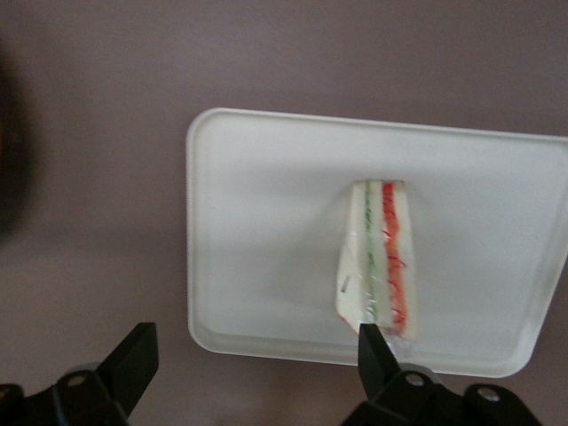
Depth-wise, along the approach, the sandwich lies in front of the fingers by 11.4 cm.
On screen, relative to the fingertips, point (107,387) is lower.
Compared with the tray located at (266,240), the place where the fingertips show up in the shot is lower.
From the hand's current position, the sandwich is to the right.
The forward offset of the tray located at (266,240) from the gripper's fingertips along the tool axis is 19.8 cm.
